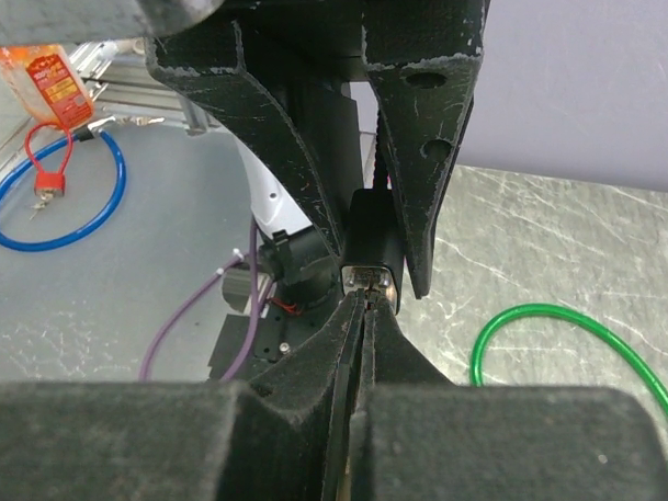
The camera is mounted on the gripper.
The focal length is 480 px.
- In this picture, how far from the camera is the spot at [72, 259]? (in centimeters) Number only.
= 64.1
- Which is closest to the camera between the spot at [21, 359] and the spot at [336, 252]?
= spot at [336, 252]
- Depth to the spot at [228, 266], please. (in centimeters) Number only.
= 61.2
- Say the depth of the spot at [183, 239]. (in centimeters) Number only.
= 64.6
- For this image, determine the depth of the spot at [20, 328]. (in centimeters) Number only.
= 58.7
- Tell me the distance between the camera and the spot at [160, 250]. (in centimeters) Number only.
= 63.9
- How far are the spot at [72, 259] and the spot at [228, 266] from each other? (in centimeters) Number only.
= 20.2
